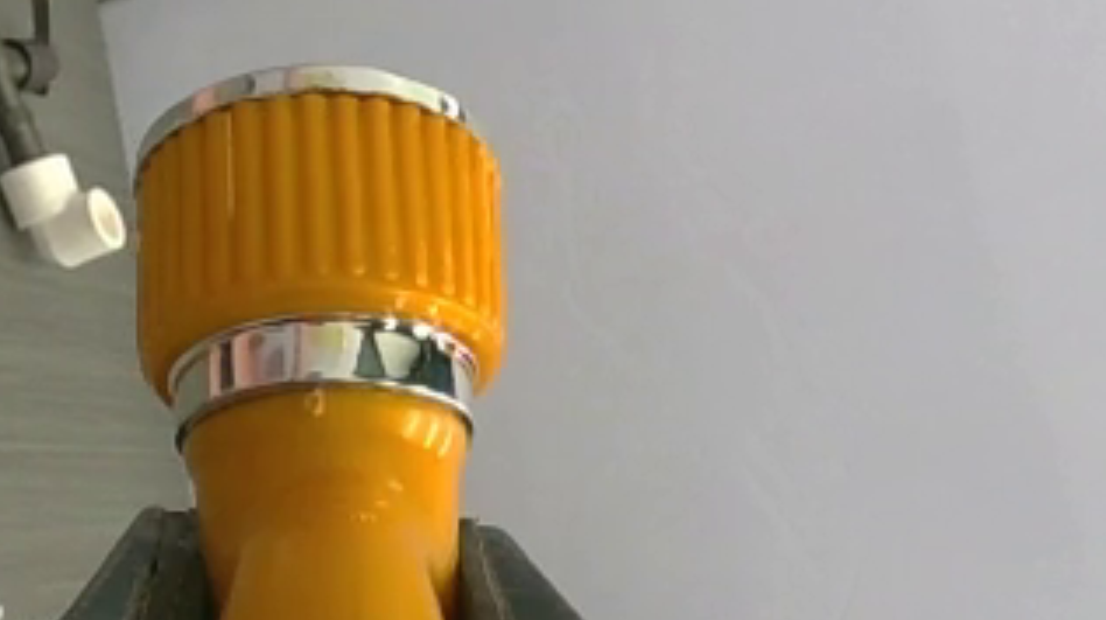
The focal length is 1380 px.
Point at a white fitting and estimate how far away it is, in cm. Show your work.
Position in the image: (75, 225)
Opposite edges: (25, 164), (102, 255)
Size in the image = √((102 − 25)² + (255 − 164)²) = 119 px
Real size ≈ 6.1 cm
Depth = focal length × real size / size in the image = 1380 × 6.1 / 119 = 70.7 cm
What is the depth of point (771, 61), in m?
0.82
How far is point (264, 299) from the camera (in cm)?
12.7
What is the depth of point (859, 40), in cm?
80.9
